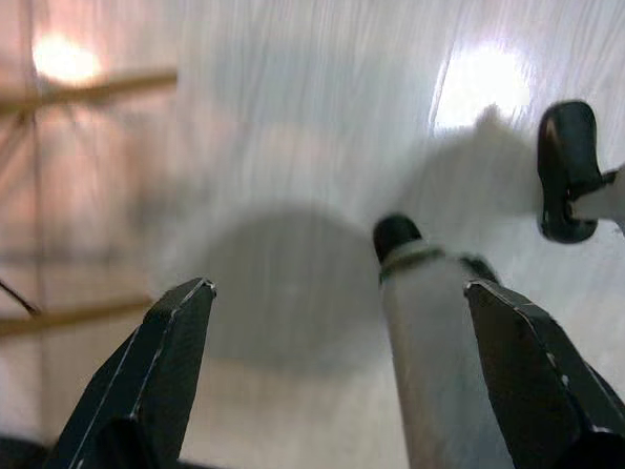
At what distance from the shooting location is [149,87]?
1.899 ft

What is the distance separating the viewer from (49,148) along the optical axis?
63.0 centimetres

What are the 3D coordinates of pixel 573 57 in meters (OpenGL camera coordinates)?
(0.321, 0.218, -0.526)

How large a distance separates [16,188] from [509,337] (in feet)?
2.475

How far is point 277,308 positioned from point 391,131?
12.06 inches

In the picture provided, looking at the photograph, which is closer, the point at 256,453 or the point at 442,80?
the point at 442,80

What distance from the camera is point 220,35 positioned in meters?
0.548

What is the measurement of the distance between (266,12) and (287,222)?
0.271 meters

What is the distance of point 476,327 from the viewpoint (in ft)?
0.365

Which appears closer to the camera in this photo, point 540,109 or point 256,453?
point 540,109

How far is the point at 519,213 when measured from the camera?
58.6 cm

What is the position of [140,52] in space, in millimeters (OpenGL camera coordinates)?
(-230, 244, -574)

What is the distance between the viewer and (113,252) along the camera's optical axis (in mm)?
658

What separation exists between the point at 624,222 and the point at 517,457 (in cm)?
47.5

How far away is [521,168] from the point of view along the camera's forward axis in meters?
0.570

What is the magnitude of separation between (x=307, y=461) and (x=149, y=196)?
51.7 centimetres

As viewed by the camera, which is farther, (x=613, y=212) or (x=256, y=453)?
(x=256, y=453)

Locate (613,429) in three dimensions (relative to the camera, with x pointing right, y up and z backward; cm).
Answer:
(4.5, -2.9, -6.4)

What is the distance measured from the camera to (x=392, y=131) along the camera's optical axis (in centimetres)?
57.0

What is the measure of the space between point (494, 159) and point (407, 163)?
0.377 feet

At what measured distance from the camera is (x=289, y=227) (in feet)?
2.002
